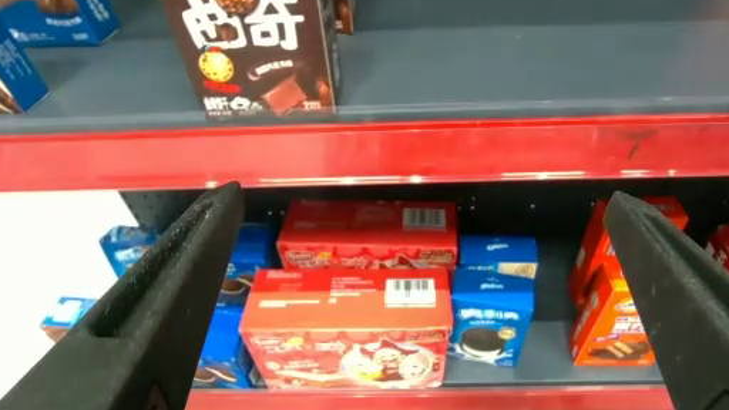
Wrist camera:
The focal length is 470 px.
> Depth to the point at (499, 41), please.
a) 31.3 inches b) 146.2 inches c) 67.7 inches d) 14.5 inches
d
> Depth to the point at (412, 131), please.
a) 18.3 inches b) 11.6 inches
b
> Depth to the point at (135, 218), please.
a) 29.4 inches b) 68.6 inches c) 44.9 inches
a
> Depth to the point at (20, 181), please.
a) 8.4 inches b) 13.1 inches
b
> Depth to the point at (405, 131), please.
a) 2.8 inches b) 5.7 inches c) 11.6 inches d) 23.7 inches
c
> Depth to the point at (12, 130), please.
a) 12.7 inches b) 6.4 inches
a
> Would you say the point at (399, 306) lies more than 10 inches from where the camera is?
a) No b) Yes
b
> Could you work out the distance between the point at (12, 130) and the point at (405, 131)?
a) 10.3 inches b) 37.2 inches c) 5.4 inches d) 19.6 inches
a
